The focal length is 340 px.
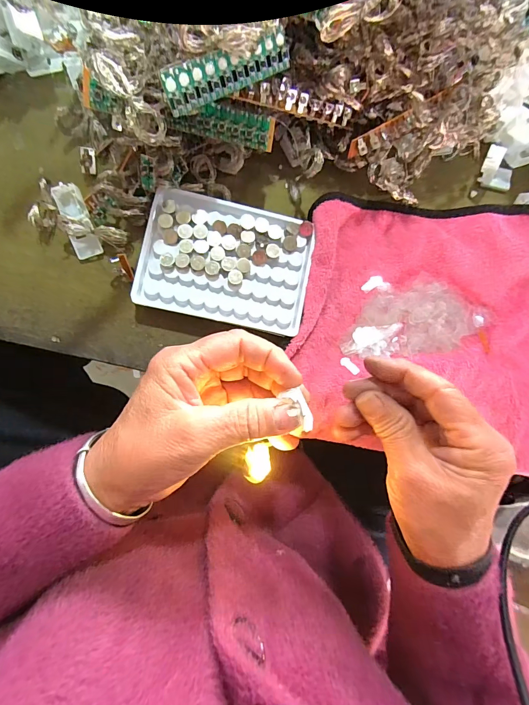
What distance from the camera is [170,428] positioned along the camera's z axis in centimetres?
18.2

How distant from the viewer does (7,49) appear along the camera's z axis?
0.247 meters

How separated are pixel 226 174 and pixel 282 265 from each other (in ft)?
0.301

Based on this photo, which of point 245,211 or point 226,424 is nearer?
point 226,424

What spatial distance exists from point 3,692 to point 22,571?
0.054 meters

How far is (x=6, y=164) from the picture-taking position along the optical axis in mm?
267

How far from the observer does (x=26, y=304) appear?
0.264 meters

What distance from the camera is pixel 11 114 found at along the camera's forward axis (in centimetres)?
26.9

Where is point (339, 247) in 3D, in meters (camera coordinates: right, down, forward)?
(0.064, -0.090, 0.292)

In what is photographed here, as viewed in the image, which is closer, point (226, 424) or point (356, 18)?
point (226, 424)

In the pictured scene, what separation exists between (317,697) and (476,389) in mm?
242

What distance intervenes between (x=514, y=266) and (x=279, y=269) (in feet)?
0.637

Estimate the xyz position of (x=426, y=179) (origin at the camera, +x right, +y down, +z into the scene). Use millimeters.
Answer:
(145, -155, 308)

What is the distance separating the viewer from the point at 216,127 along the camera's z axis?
24.1cm

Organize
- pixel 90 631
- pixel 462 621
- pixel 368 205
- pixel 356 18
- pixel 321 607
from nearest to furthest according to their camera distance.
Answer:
pixel 90 631 < pixel 462 621 < pixel 356 18 < pixel 321 607 < pixel 368 205

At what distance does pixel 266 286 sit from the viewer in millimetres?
275

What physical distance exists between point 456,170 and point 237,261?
0.747 ft

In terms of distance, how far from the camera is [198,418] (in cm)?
18.7

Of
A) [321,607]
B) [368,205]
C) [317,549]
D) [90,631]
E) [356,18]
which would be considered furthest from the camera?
[317,549]

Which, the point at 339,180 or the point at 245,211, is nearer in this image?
the point at 245,211

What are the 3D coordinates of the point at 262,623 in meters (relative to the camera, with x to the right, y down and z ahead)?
(-0.001, 0.174, 0.219)

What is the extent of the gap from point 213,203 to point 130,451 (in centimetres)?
19.4

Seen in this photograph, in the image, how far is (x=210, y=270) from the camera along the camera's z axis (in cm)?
26.4
